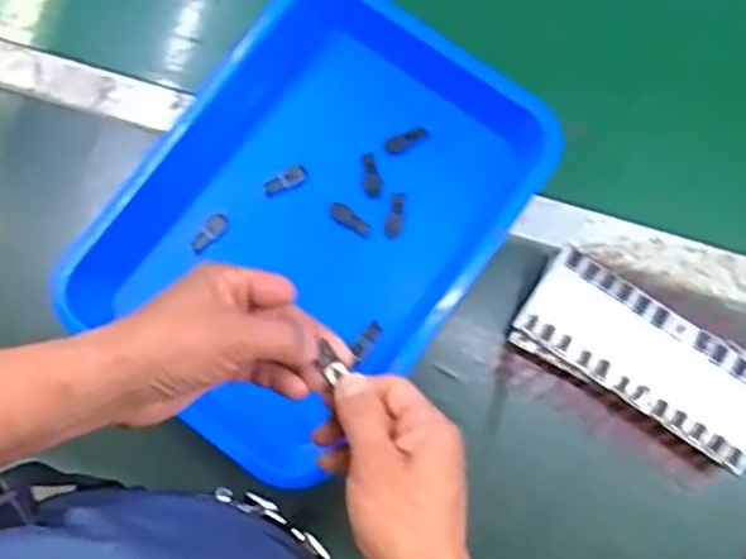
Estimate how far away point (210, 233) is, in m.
0.616
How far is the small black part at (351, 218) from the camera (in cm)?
62.0
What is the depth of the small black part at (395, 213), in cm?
62.3
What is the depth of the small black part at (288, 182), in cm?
62.7
